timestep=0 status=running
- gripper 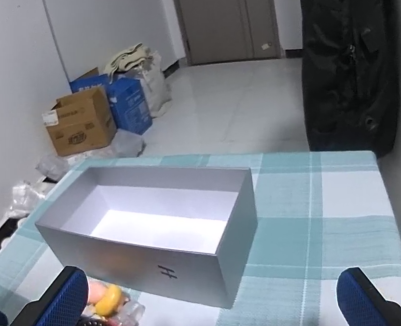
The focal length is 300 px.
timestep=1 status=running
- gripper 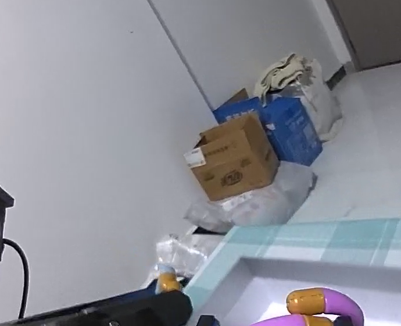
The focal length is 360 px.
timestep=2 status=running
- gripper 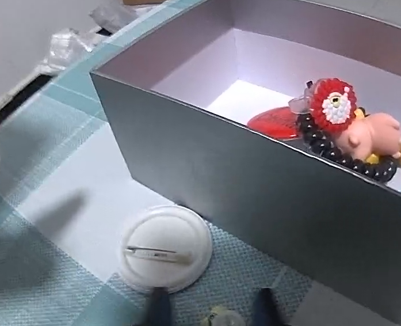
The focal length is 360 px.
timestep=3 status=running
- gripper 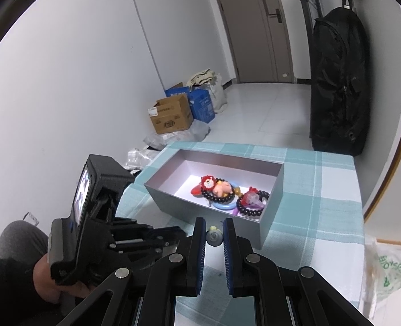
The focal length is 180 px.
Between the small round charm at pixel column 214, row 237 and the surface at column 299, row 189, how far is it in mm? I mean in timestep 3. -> Roughly 194 millimetres.
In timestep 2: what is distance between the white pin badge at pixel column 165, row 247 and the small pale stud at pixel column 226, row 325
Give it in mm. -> Roughly 45 millimetres.
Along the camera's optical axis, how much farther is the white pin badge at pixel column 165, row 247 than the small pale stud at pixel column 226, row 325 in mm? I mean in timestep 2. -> Roughly 34 millimetres.
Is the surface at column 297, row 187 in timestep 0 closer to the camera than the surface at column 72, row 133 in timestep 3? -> Yes.
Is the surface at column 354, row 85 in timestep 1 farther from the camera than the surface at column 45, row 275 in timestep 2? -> Yes.
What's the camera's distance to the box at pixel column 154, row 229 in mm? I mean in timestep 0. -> Roughly 297 millimetres.
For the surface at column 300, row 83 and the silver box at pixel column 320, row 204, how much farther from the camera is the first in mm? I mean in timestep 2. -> Roughly 94 millimetres.
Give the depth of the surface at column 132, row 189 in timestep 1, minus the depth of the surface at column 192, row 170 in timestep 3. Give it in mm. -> 910 millimetres.
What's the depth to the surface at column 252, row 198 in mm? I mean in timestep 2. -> Roughly 115 millimetres.
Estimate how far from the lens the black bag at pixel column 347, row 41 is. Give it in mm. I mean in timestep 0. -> Roughly 374 millimetres.
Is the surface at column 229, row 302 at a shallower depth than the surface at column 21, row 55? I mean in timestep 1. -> Yes.
